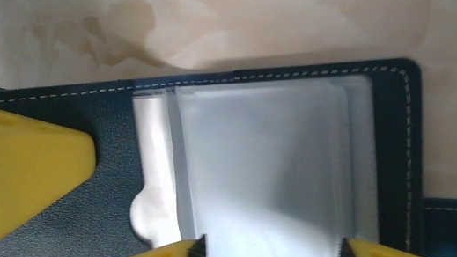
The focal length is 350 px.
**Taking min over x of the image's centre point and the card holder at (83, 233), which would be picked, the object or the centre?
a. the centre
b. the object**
b. the object

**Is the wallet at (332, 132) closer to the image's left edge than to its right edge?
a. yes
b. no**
b. no

